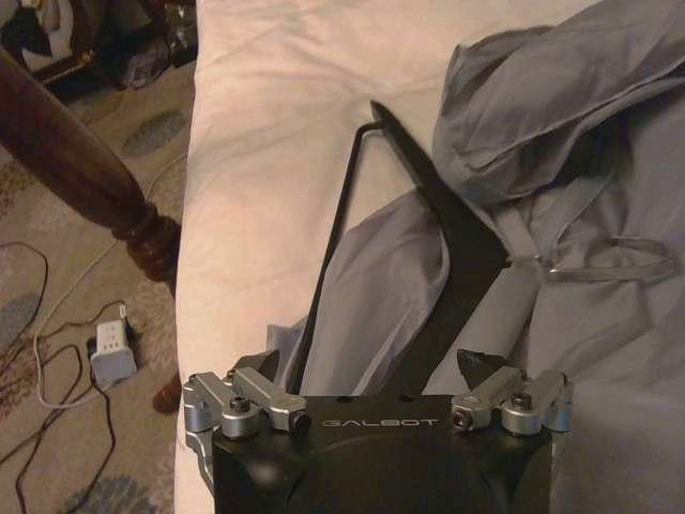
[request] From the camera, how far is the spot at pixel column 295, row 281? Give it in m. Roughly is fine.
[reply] 0.34 metres
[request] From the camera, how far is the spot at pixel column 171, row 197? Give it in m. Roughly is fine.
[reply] 1.71 metres
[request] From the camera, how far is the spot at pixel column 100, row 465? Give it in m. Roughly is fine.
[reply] 1.04 metres
